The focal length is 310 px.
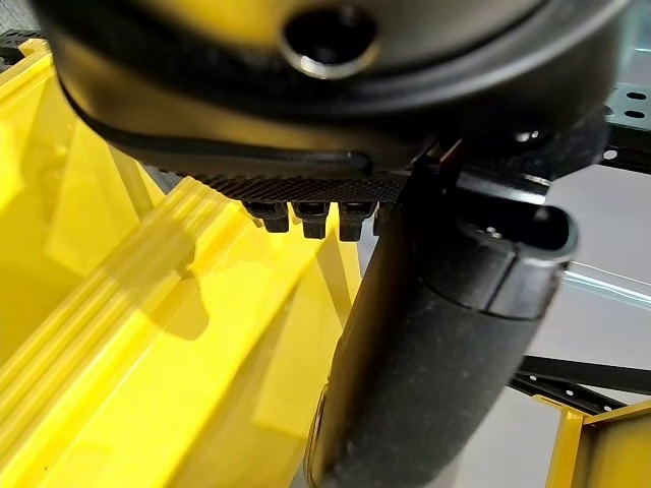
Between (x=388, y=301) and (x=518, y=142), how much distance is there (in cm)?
3.7

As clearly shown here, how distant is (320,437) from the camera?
85 mm

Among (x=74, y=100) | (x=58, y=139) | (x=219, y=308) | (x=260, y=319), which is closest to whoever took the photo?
(x=74, y=100)

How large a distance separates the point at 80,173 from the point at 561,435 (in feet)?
2.416

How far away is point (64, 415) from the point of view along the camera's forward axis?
0.148 m

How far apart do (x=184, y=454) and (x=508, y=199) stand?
0.273 meters

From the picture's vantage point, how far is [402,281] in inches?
2.42

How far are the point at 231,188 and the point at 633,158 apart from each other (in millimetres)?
208

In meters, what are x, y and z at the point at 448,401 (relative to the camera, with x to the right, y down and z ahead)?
(0.023, 0.031, 0.066)

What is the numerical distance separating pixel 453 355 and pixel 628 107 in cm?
18.7

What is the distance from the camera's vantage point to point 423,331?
6.1 centimetres

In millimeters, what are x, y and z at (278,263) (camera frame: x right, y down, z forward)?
(-50, 6, 250)

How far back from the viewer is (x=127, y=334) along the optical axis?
0.166 m

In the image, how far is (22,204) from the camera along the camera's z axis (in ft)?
1.196

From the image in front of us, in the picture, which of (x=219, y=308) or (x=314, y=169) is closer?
(x=314, y=169)

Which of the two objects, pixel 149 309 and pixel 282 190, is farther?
pixel 149 309

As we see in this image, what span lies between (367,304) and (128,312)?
15.9 centimetres

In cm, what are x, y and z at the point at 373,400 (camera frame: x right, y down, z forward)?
(0.8, 3.3, 7.0)

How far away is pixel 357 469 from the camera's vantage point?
8.0 centimetres

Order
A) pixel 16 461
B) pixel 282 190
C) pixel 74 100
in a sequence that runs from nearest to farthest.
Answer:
pixel 74 100
pixel 282 190
pixel 16 461

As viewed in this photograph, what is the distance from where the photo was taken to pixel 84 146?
1.291ft

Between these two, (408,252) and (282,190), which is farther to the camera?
(282,190)

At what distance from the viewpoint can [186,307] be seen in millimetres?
187
